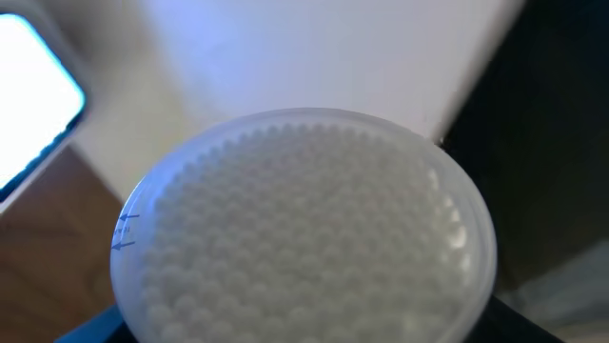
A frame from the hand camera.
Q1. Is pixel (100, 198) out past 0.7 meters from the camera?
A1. No.

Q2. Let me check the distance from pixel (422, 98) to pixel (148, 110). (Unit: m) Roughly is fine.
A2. 0.23 meters.

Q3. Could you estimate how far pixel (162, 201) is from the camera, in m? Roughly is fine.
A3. 0.08 meters.

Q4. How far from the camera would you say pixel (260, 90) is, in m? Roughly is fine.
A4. 0.25 meters.

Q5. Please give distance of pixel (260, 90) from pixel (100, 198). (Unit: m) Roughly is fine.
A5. 0.24 meters.

